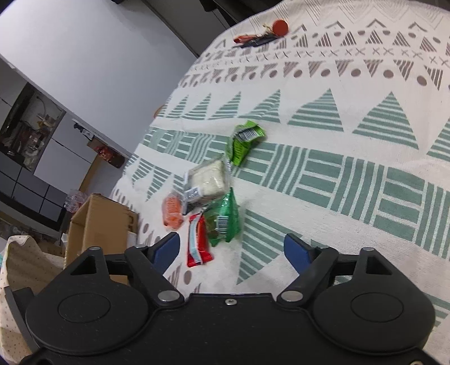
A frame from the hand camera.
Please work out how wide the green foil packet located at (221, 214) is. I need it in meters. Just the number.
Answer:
0.035
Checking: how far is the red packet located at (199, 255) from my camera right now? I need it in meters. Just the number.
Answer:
0.219
